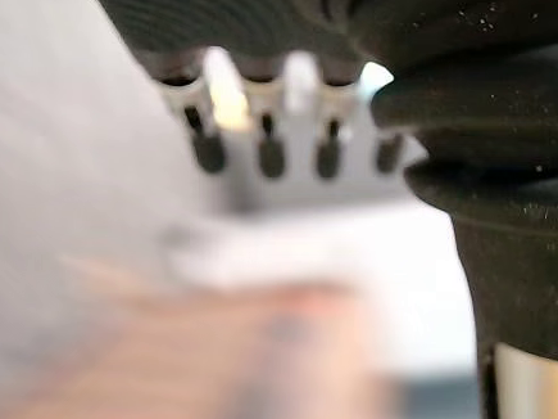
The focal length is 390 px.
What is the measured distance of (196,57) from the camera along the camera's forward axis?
4.18 inches

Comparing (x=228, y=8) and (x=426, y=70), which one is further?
(x=228, y=8)

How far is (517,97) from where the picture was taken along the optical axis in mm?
47

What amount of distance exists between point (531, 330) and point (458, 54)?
0.040 meters

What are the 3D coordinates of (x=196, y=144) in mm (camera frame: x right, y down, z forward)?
(-31, -24, 151)

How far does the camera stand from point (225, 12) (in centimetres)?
8.7

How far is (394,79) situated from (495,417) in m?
0.061

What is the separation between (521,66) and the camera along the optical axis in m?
0.047

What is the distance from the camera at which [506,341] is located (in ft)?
0.193

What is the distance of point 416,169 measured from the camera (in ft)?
0.226

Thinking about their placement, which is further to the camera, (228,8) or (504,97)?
(228,8)

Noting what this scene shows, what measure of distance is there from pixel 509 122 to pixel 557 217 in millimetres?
13

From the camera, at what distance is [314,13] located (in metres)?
0.075

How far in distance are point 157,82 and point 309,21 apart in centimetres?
5.4

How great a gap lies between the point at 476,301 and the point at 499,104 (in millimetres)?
32

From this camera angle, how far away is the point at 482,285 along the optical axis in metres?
0.060

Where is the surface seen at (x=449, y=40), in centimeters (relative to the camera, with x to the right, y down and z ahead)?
(2.3, -2.3, 5.5)

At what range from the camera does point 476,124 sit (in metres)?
0.052

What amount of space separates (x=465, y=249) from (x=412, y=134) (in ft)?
0.069

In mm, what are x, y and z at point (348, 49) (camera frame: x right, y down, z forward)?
(17, -38, 99)
